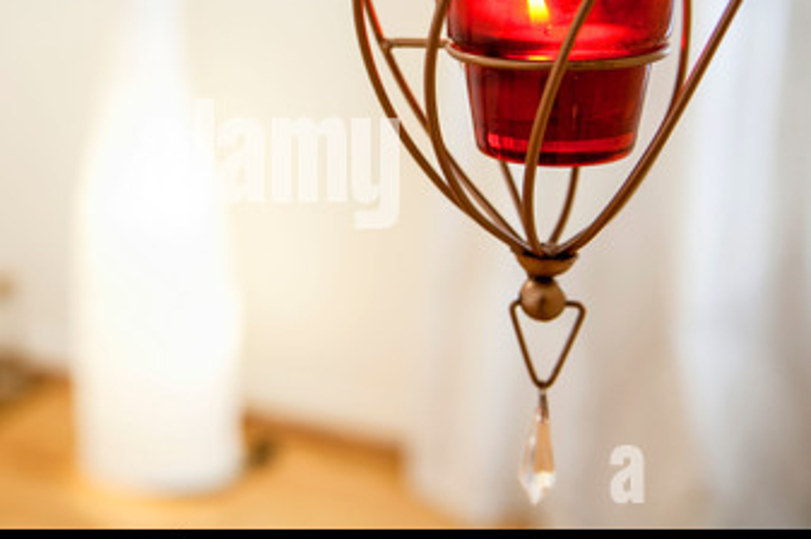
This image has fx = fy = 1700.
At what distance from the camera does point <636, 22> appear? Roughly is fine. Tell me briefly. The camera sees point <636, 22> at a depth of 46 centimeters.
What's the length of the vector from the red glass candle holder near <537, 25> to the white frosted vase near <155, 246>? Roughly is fine. Use a full sentence. Measured in 3D, the distance from the red glass candle holder near <537, 25> to the white frosted vase near <155, 246> is 58 centimeters.
Tell me if the clear crystal teardrop pendant is farther away than the white frosted vase. No.
